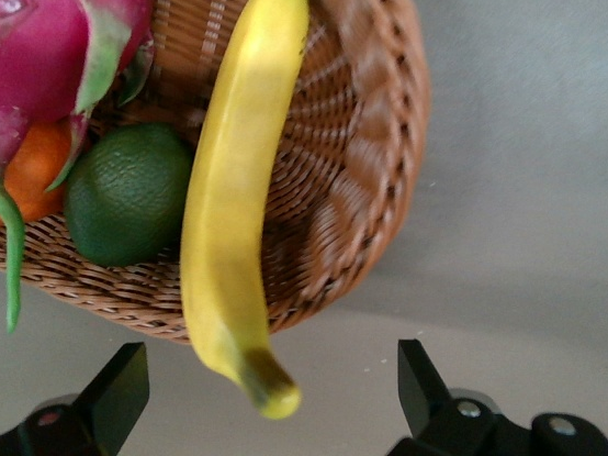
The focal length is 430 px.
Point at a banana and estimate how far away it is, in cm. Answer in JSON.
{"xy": [235, 192], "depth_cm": 20.0}
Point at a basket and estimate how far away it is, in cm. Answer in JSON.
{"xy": [386, 147], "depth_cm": 18.1}
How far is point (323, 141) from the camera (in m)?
0.237
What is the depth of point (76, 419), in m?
0.104
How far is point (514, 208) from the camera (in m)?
0.241
